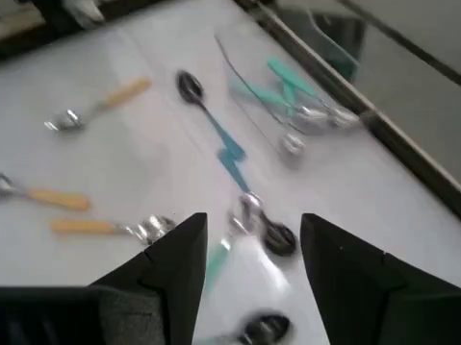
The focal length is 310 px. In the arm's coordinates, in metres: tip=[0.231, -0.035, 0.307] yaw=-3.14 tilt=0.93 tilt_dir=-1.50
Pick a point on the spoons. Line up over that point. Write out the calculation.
Spoons: pixel (250, 215)
Where the gripper would land: (257, 328)
Offset right in the picture ≈ -0.003 m
Offset up in the picture ≈ 0.142 m
Picture right, in the arm's axes = (cos(yaw), sin(yaw)) = (cos(-3.14), sin(-3.14)) = (-1.000, -0.002)
Picture up, in the arm's axes = (-sin(yaw), cos(yaw)) = (0.002, -1.000)
Move = offset right × picture right + offset up × picture up = -0.003 × (-1.000, -0.002) + 0.142 × (0.002, -1.000) = (0.003, -0.142) m
New position = tip + move = (0.231, -0.035) + (0.003, -0.142) = (0.234, -0.177) m
Length of the move = √(0.003² + (-0.142)²) = 0.142 m
Lined up to begin with (within 0.02 m)? 0.142 ≥ 0.02, so no
